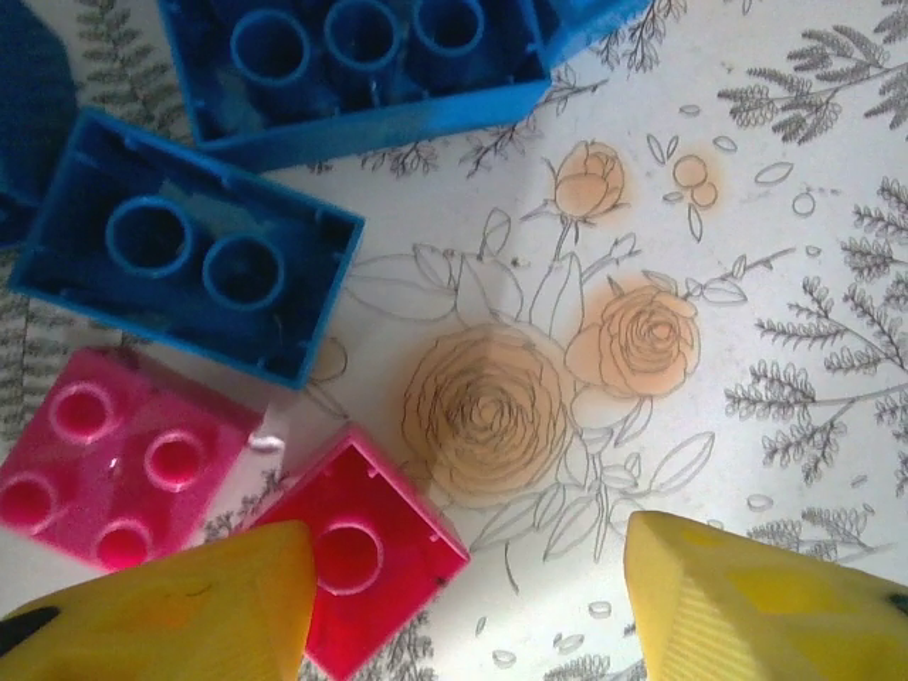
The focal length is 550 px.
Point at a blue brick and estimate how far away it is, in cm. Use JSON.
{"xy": [36, 81], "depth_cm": 9.3}
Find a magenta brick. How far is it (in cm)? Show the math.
Pixel: (115, 471)
Endpoints: (37, 413), (204, 513)
Span in the image = √((204 - 37)² + (513 - 413)²) = 195 px
True span ≈ 3.1 cm
Depth = focal length · true span / span in the image = 550 · 3.1 / 195 = 8.7 cm
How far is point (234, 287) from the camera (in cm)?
9.7
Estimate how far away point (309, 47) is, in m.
0.095
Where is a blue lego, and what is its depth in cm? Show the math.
Pixel: (156, 240)
Endpoints: (153, 340), (224, 163)
Span in the image = √((224 - 153)² + (340 - 163)²) = 191 px
True span ≈ 3.1 cm
Depth = focal length · true span / span in the image = 550 · 3.1 / 191 = 8.9 cm
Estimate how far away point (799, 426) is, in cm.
13.7
